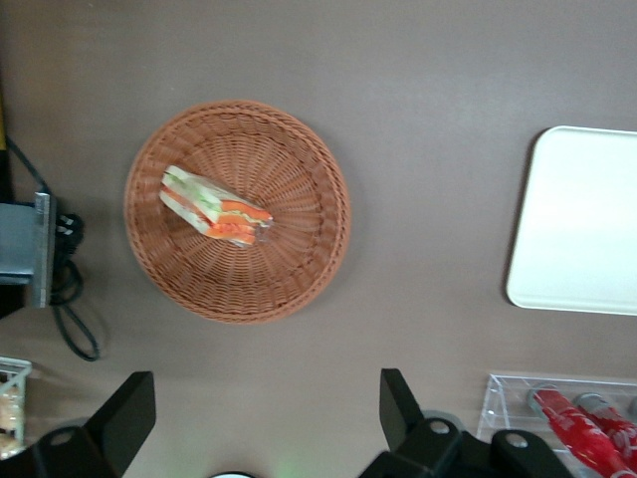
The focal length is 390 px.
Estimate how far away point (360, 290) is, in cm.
58.2
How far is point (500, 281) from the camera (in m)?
0.581
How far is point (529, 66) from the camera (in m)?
0.513
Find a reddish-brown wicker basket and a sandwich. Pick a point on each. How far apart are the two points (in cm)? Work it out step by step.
Reddish-brown wicker basket: pixel (299, 258), depth ≈ 55.5 cm
Sandwich: pixel (215, 207), depth ≈ 43.5 cm
Difference across the image ≈ 10.7 cm
Depth difference = 55.5 - 43.5 = 12.0 cm
Distance = sqrt(difference across the image^2 + depth difference^2) = sqrt(10.7^2 + 12.0^2) = 16.1 cm
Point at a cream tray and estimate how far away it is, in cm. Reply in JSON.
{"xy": [582, 218], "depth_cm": 55.8}
